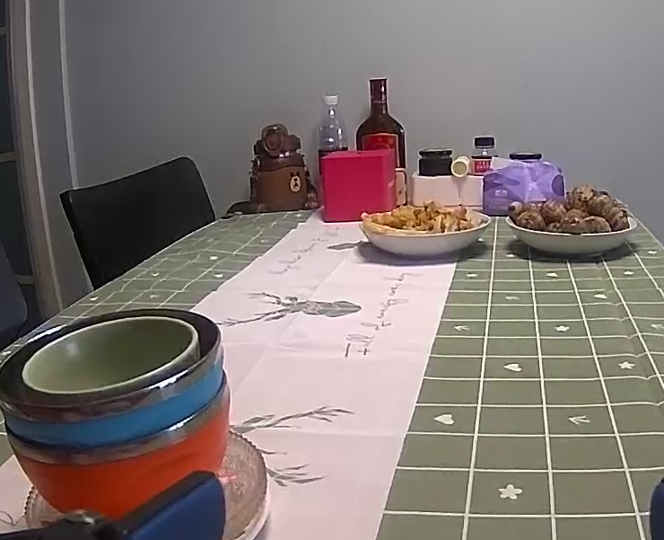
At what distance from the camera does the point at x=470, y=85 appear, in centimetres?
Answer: The depth is 132.0cm.
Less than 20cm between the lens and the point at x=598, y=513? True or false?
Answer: false
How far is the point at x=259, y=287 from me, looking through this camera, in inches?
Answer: About 32.7in from the camera.
